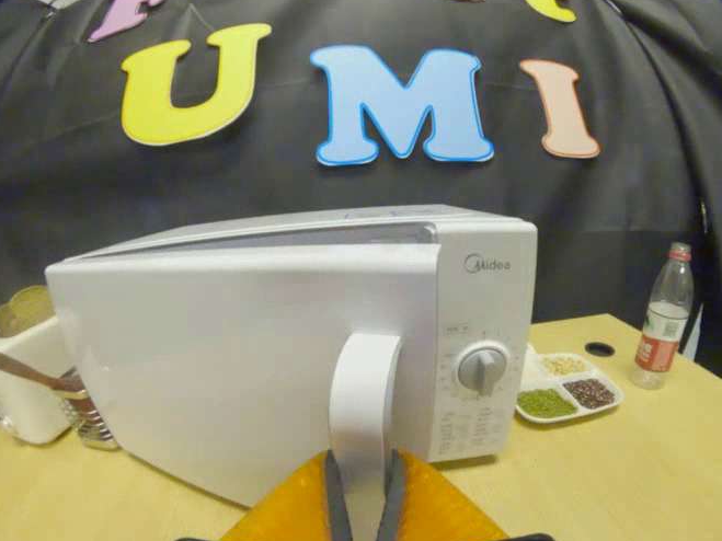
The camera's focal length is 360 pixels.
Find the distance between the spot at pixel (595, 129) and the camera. Approximately 0.670 m.
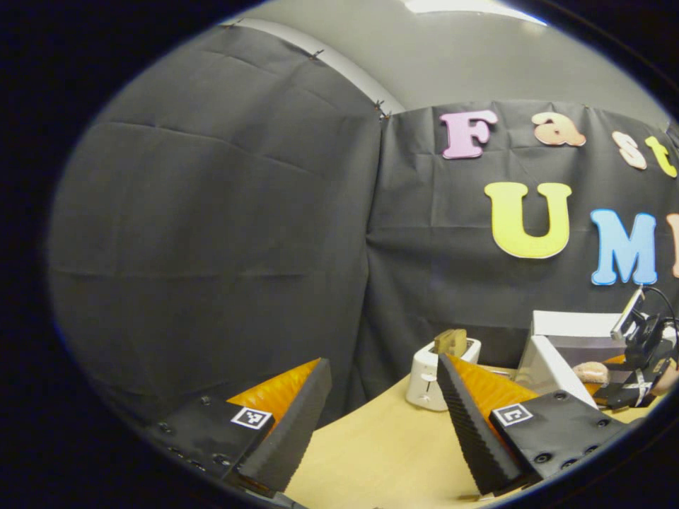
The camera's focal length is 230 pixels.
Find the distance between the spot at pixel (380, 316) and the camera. Approximately 0.906 m.
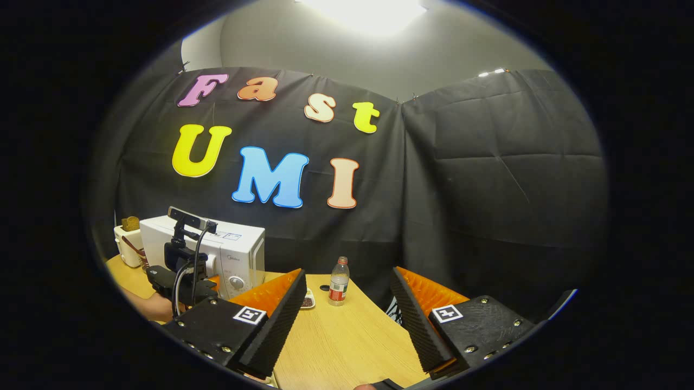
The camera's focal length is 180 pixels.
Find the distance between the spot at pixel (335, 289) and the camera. Approximately 0.466 m.
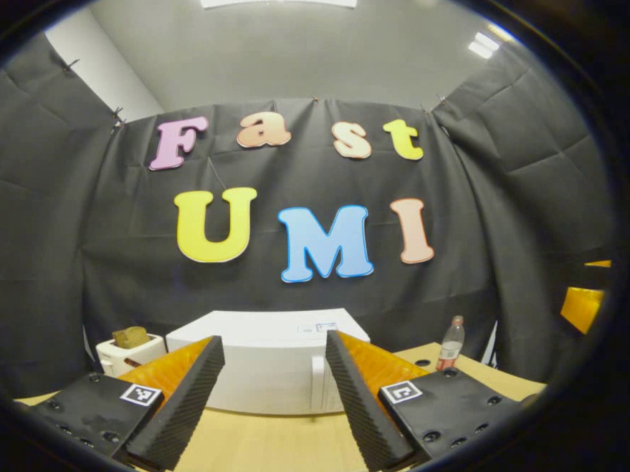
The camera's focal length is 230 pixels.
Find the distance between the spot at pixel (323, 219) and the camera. Approximately 0.921 m.
